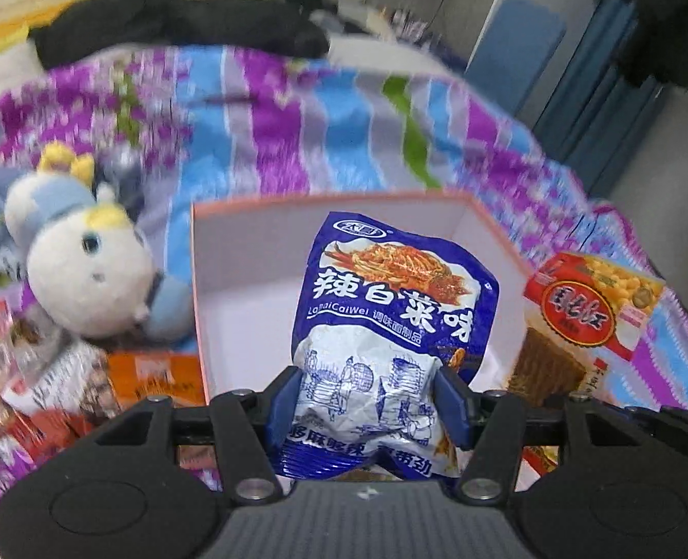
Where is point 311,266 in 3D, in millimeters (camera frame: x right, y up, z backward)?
(-17, 7, -199)

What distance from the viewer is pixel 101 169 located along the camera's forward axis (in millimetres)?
396

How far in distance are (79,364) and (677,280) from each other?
2.445 meters

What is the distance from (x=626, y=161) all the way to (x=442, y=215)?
2.056 meters

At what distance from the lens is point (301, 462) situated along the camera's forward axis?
133 mm

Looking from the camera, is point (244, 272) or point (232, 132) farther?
point (232, 132)

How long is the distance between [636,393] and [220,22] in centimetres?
97.6

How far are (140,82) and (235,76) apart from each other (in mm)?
150

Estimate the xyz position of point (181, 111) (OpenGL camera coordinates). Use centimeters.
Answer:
(-23.4, 23.7, -47.4)

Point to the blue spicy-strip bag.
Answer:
(388, 322)

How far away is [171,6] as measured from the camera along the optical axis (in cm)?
60.2

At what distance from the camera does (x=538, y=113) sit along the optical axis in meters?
1.998

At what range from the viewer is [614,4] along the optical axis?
1.277m

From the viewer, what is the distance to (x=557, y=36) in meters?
1.121

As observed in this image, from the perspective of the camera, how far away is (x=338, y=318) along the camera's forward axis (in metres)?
0.170

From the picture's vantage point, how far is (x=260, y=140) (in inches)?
21.69

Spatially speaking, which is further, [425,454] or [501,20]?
[501,20]

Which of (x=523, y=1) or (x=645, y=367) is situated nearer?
(x=645, y=367)
